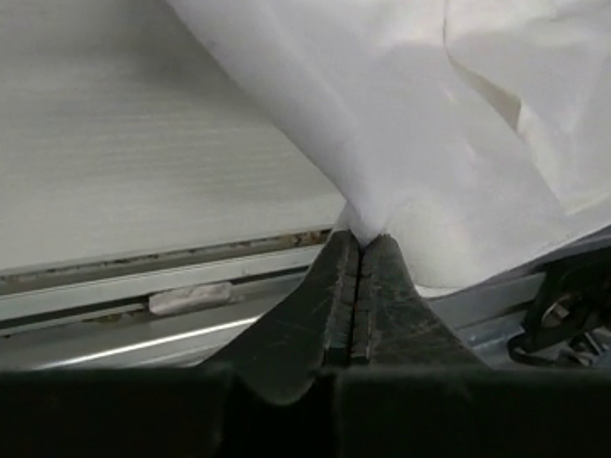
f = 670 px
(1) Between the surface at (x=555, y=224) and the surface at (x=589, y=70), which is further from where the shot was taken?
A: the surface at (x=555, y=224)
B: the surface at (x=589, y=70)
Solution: B
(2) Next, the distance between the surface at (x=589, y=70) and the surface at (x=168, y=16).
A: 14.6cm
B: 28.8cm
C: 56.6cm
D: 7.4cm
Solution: A
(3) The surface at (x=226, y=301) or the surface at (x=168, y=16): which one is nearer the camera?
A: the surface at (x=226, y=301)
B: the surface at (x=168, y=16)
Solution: B
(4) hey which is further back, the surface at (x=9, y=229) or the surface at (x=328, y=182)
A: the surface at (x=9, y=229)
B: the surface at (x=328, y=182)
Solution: B
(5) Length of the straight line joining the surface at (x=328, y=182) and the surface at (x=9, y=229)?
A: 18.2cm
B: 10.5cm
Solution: B
